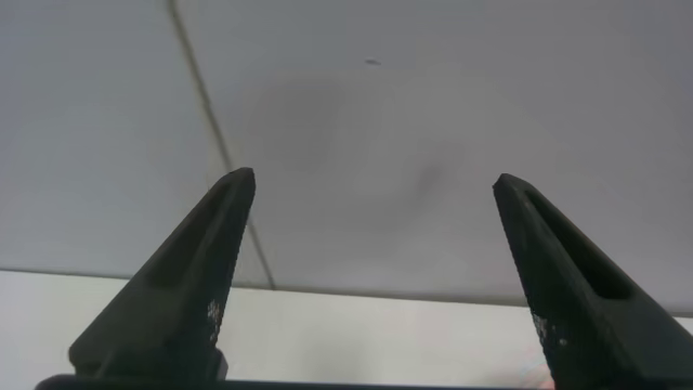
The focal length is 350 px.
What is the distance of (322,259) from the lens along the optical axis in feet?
0.842

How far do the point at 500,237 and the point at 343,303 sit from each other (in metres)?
0.128

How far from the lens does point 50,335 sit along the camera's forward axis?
0.268 meters

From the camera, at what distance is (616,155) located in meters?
0.167

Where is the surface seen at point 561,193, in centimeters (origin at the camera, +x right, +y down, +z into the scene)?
(11.7, -0.3, 18.8)

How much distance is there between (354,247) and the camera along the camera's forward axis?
0.242 m

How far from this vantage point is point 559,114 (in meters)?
0.154

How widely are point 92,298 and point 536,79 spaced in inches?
13.70

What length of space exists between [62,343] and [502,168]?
33.1 centimetres

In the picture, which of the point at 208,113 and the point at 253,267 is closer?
the point at 208,113

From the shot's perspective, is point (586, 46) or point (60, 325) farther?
point (60, 325)

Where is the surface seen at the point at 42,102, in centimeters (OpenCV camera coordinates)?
(-15.0, -4.8, 17.3)

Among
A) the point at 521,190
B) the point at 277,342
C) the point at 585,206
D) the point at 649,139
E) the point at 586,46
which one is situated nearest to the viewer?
the point at 521,190

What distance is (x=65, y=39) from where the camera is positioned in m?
0.147

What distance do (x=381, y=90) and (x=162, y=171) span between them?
135 millimetres

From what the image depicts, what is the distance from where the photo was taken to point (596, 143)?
0.163 meters

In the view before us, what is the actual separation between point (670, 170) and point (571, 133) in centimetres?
6.0

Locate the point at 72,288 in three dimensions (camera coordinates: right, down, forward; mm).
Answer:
(-230, 76, 294)

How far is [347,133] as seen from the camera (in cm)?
17.2

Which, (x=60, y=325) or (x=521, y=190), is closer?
(x=521, y=190)

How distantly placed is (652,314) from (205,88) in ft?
0.561

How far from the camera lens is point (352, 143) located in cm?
17.6

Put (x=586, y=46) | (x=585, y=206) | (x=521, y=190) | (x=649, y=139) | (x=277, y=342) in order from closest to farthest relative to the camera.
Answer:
(x=521, y=190) < (x=586, y=46) < (x=649, y=139) < (x=585, y=206) < (x=277, y=342)
